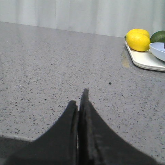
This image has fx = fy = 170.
Q: Given point 79,93 and point 3,145, return the one closer to the camera.
A: point 3,145
Q: Given point 125,85 and point 109,65, return the one closer to the camera.
A: point 125,85
Q: Given point 104,110 and point 19,148, return the one closer to the camera.
A: point 19,148
Q: Checking: how far is point 71,123 from my camera right now?
A: 8.8 cm
Q: How far is point 79,93 located from point 125,85?
A: 10.0 cm
